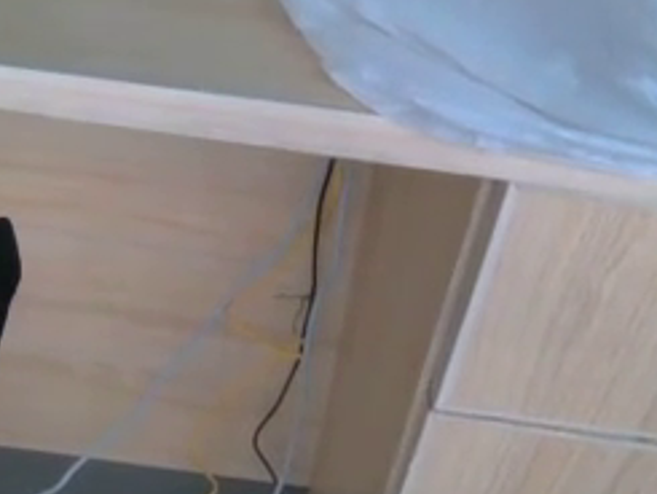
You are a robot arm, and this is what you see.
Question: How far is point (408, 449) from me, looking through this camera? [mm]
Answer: 465 millimeters

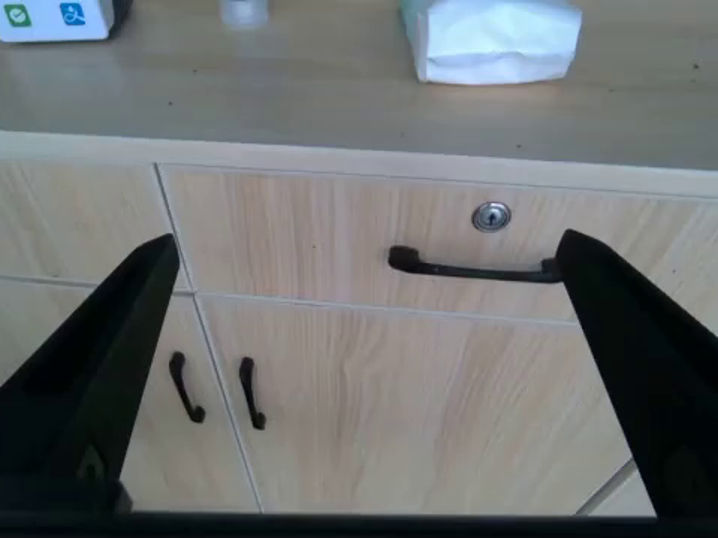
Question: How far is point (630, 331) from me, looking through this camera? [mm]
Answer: 98 millimeters

